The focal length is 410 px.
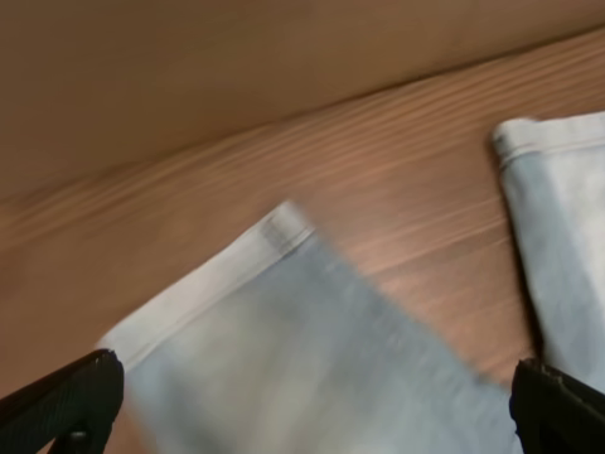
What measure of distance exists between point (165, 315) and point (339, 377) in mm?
152

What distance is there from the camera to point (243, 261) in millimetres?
355

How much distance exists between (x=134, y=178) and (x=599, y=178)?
427mm

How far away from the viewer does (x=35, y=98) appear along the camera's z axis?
258mm

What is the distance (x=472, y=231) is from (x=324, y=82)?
18.3 centimetres

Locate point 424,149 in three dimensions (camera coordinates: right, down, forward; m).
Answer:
(0.113, -0.072, 0.377)

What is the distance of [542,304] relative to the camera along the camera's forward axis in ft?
1.11

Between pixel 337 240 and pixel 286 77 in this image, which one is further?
pixel 337 240

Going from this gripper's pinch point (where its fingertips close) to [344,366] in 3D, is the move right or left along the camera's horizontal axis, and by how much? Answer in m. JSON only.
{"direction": "right", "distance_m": 0.031}

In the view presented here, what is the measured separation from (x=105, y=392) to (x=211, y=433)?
263 mm

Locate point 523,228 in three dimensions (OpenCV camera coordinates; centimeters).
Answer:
(19.6, 0.2, 35.5)

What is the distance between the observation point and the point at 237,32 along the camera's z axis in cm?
25.6

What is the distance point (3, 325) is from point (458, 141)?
427mm

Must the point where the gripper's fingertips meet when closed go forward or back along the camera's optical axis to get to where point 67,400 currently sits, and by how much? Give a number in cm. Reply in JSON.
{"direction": "back", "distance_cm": 1.8}

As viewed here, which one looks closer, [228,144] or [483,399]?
[483,399]

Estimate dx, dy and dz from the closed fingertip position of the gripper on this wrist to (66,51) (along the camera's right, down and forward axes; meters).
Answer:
(-0.132, -0.130, 0.133)

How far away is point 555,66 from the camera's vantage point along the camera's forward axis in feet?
1.30

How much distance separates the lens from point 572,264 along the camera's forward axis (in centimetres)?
34.6

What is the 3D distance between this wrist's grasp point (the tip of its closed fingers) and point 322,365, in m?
0.25

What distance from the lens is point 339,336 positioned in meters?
0.34

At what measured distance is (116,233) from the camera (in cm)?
36.4

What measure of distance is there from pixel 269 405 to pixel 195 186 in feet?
0.65

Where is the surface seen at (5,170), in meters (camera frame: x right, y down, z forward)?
(-0.232, -0.044, 0.327)

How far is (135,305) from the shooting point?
347 mm

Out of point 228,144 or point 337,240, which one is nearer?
point 337,240
